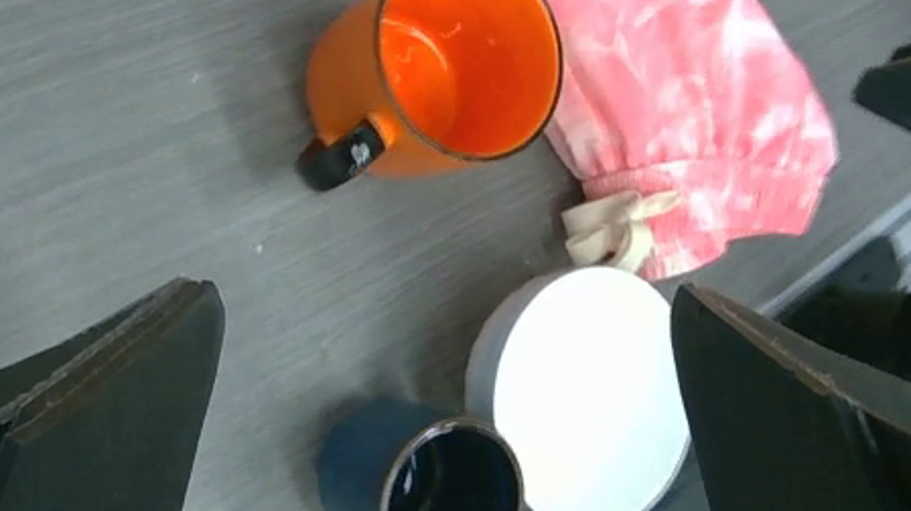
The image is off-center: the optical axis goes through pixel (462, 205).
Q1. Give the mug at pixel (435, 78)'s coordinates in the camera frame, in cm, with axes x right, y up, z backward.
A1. (-1.4, 6.2, -39.3)

